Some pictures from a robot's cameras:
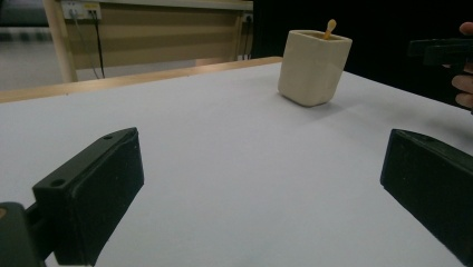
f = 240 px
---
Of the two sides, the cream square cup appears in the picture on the right.
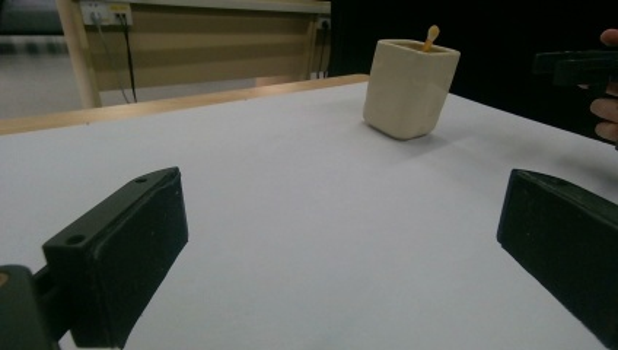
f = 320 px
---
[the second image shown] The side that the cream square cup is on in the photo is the right.
